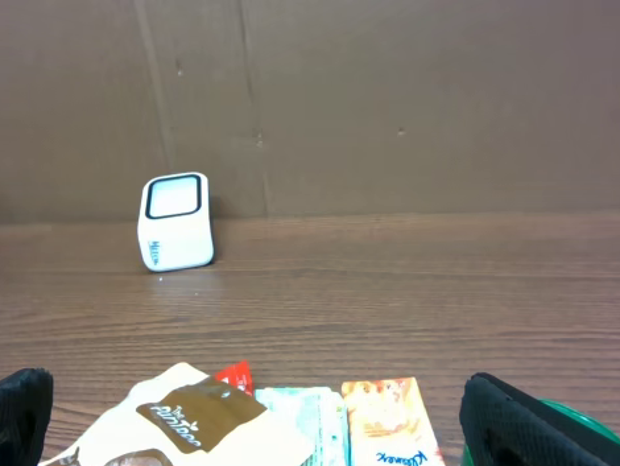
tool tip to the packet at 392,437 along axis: 11.3 centimeters.
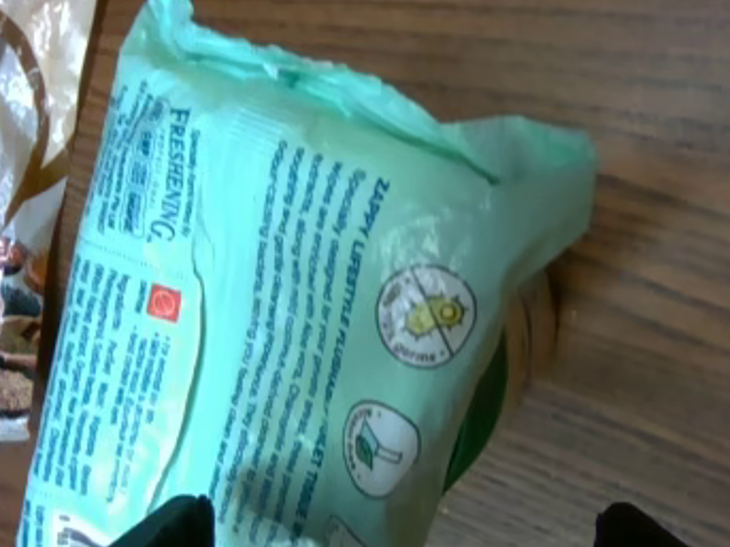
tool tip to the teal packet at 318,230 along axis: 1.5 centimeters.
